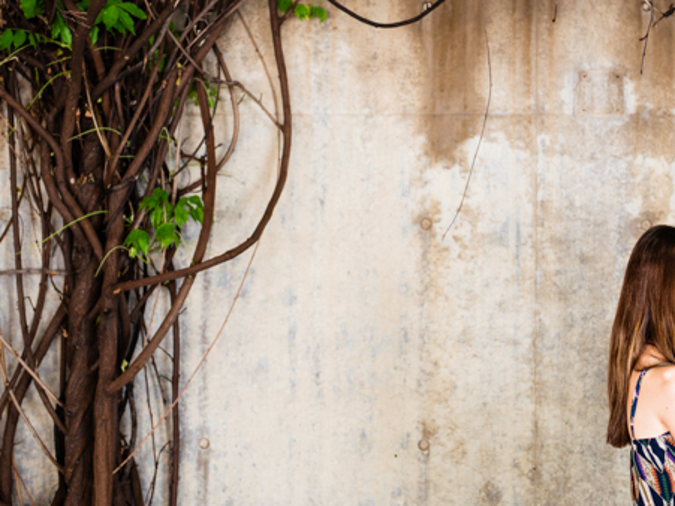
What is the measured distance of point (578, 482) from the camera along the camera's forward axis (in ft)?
10.2

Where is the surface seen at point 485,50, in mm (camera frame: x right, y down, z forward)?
(551, -758, 3209)

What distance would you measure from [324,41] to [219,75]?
1.35 ft

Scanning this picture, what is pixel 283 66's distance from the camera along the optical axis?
3219 mm

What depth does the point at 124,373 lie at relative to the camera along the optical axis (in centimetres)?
317

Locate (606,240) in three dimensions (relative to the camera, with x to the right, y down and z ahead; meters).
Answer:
(0.99, -0.05, 3.12)

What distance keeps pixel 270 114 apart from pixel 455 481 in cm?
152

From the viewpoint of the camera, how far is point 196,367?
338 cm

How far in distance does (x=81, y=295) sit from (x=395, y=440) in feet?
4.00

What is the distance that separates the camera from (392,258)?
327cm

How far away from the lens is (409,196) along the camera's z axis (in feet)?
10.7

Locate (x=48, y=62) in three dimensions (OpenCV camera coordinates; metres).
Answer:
(-1.02, -0.69, 3.30)

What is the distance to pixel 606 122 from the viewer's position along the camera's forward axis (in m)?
3.12

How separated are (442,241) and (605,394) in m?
0.81

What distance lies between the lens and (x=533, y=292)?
317 cm

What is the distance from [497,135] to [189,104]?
45.6 inches

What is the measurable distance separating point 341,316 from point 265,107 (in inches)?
32.8

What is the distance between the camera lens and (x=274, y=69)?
3348mm
